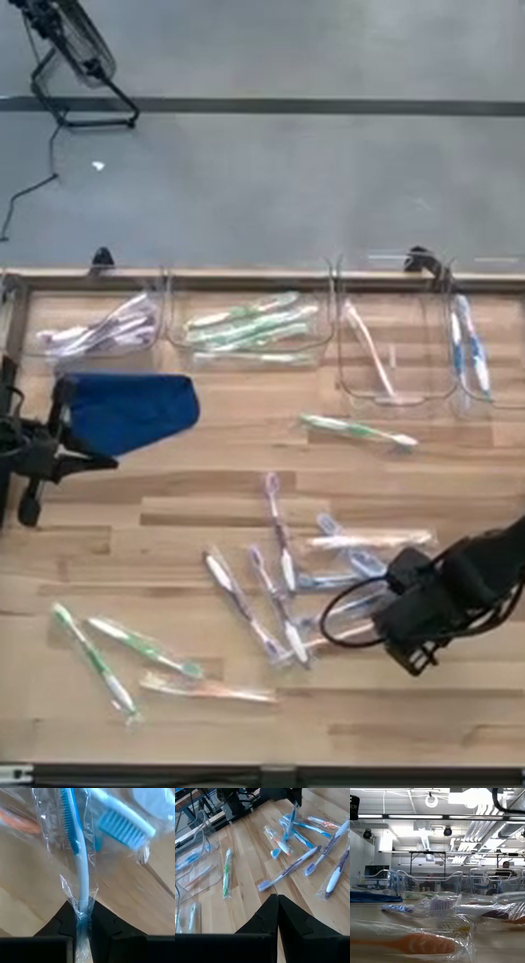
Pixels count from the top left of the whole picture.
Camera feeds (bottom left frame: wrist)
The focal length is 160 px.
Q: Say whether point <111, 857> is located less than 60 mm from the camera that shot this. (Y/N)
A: N
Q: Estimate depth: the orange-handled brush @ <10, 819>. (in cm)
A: 9.0
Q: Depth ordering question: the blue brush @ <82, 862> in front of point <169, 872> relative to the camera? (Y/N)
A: Y
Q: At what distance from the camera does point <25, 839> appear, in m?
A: 0.099
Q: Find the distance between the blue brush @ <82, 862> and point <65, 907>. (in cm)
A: 2.9
